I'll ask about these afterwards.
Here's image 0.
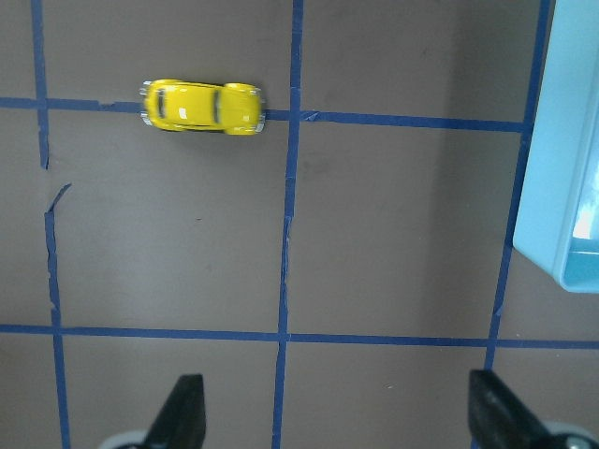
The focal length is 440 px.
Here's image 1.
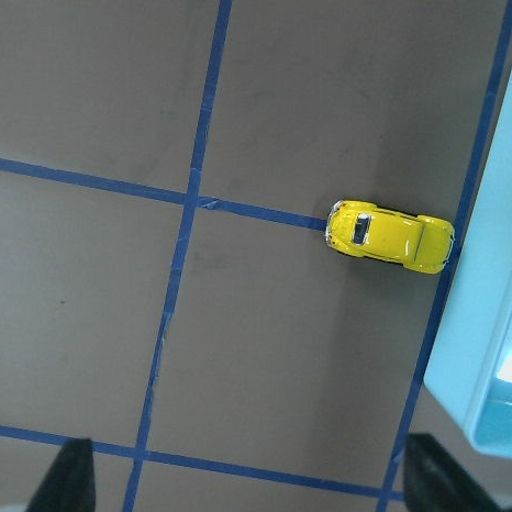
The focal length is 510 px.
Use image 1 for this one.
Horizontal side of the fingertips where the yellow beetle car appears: right
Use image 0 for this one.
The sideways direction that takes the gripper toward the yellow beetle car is left.
